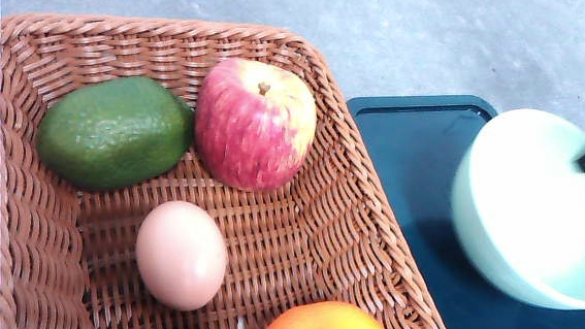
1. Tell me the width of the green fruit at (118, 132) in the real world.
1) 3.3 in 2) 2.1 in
2
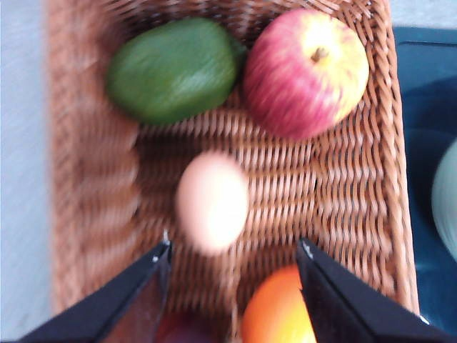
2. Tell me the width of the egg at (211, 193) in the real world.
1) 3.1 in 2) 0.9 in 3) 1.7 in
3
